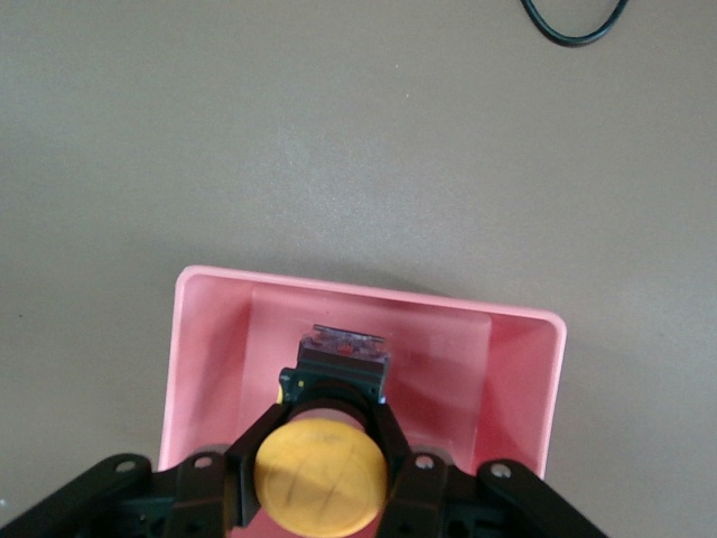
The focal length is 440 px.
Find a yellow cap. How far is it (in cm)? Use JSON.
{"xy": [319, 470], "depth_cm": 11.9}
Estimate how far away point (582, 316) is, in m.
0.225
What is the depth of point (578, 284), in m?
0.225
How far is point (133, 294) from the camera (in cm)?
23.6
